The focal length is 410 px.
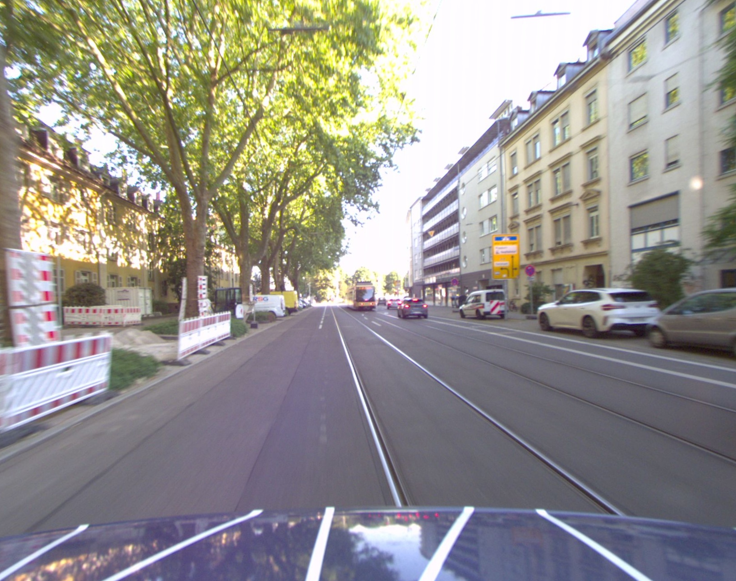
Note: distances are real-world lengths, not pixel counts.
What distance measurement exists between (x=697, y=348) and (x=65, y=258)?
31181mm

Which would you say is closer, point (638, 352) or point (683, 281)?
point (638, 352)

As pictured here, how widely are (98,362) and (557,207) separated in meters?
29.1

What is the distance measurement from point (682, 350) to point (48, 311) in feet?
49.8

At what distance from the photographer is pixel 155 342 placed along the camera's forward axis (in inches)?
589

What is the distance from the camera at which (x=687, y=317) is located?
11.0 meters

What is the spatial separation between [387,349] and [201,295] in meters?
9.37

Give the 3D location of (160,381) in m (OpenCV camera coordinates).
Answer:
(-4.52, 1.98, 8.39)

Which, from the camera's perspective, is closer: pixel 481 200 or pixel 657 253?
pixel 657 253

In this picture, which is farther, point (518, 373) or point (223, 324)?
point (223, 324)

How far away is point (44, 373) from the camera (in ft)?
16.2

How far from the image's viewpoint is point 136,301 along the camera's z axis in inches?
1112

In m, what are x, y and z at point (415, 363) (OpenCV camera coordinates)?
(1.07, 1.78, 10.08)

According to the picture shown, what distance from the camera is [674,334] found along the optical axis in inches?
443

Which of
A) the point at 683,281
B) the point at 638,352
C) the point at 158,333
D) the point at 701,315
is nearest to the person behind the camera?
the point at 701,315

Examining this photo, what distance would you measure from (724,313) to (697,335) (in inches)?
28.7

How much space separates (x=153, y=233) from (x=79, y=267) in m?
13.5

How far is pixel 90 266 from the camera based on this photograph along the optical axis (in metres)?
27.6

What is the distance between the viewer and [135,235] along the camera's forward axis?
35.5 meters

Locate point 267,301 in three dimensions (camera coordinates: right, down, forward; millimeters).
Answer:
(-7954, 862, 30957)

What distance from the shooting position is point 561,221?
2908 centimetres

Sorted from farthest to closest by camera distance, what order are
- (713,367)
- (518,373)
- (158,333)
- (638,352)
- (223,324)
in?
(158,333) → (223,324) → (638,352) → (713,367) → (518,373)

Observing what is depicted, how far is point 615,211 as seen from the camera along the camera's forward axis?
77.5 ft
